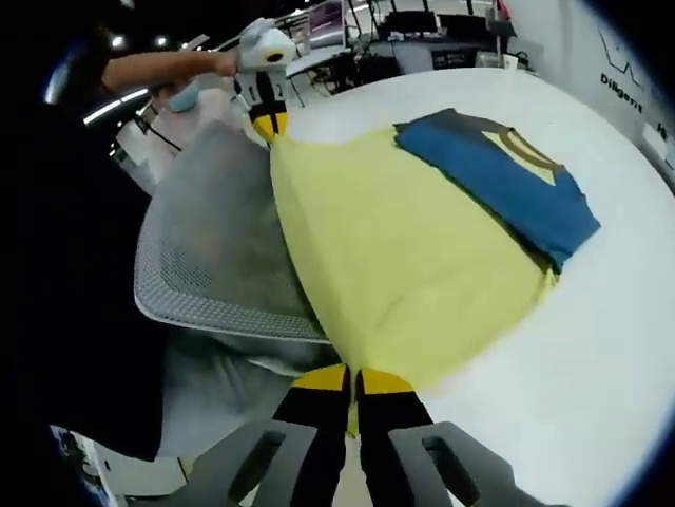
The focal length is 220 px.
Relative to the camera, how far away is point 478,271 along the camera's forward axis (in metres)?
0.188

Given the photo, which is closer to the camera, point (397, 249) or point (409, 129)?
point (397, 249)

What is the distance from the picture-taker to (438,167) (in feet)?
0.879

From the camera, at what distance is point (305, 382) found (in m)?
0.088

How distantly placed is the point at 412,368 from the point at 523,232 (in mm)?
183

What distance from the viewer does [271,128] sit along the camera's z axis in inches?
10.34

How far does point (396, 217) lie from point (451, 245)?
2.70 inches

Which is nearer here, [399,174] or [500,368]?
[500,368]

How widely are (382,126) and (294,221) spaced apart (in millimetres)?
292

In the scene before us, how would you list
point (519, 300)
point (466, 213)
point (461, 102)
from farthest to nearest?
point (461, 102) > point (466, 213) > point (519, 300)

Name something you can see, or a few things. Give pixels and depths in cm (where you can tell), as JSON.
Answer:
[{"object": "table", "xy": [422, 42]}, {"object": "yellow garment", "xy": [400, 254], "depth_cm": 21.2}, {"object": "yellow-trimmed collar", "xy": [536, 157]}]

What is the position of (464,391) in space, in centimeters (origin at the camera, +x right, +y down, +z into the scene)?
(9.4, 10.4, 14.4)

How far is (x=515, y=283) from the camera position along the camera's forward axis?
0.171 metres

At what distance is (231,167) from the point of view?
0.955ft

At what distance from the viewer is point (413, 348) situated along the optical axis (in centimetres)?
17.4

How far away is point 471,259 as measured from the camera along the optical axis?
196mm

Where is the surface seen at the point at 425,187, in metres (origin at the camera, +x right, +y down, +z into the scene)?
(0.094, -0.095, 0.255)

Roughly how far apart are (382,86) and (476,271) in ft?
2.027
